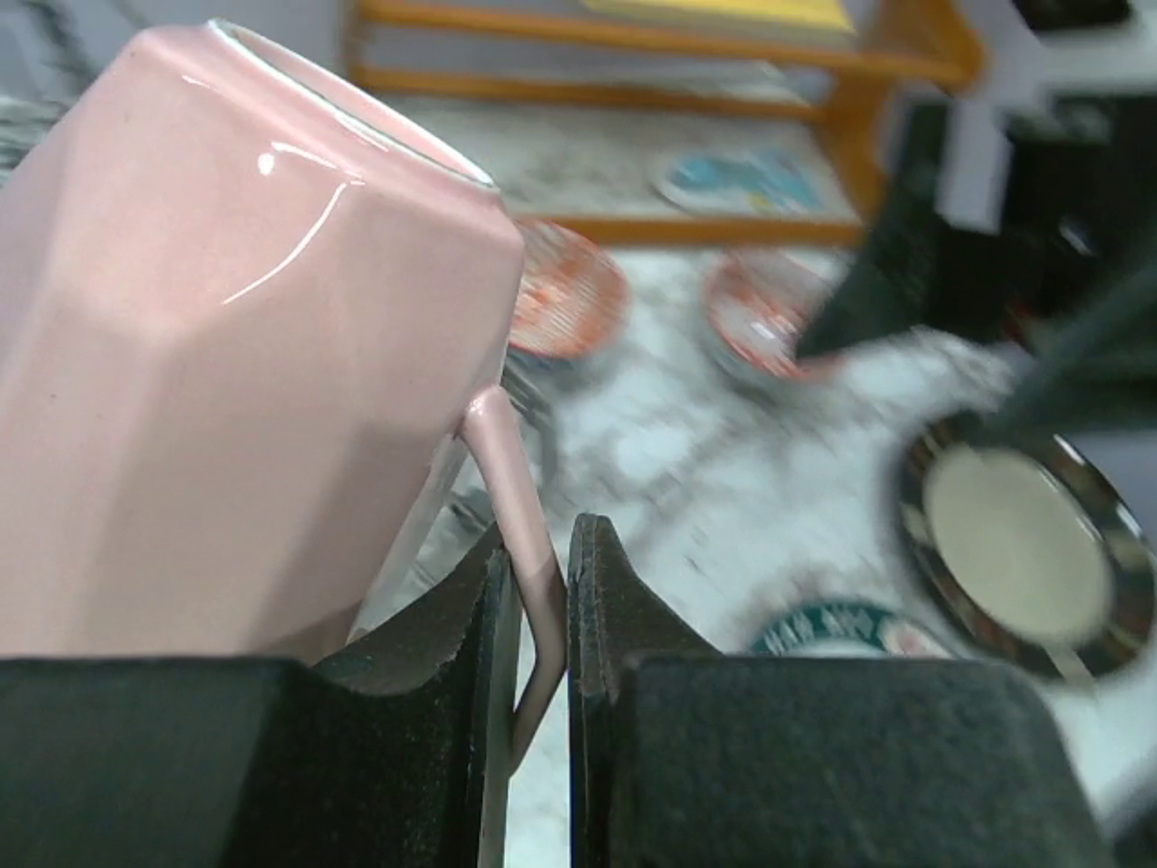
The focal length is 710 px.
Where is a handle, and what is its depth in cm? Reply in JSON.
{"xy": [492, 438], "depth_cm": 11.2}
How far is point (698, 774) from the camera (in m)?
0.030
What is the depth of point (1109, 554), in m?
0.552
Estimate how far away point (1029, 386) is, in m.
0.213
